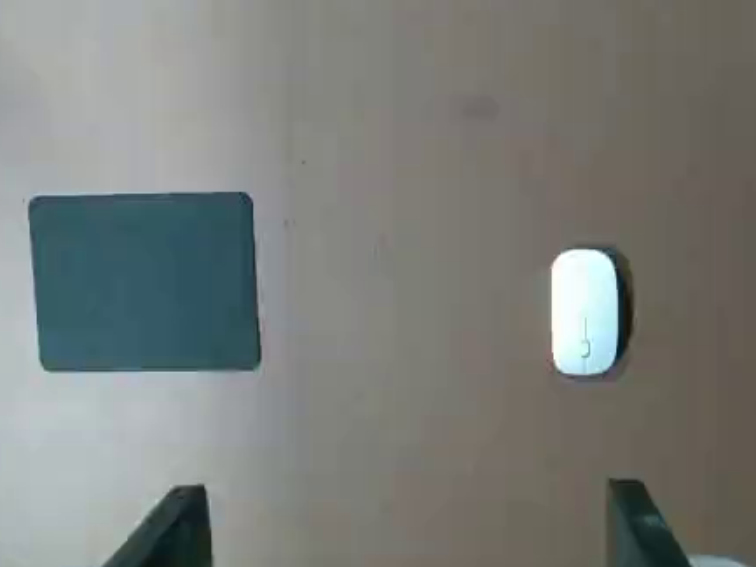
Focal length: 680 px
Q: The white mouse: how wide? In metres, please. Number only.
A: 0.058
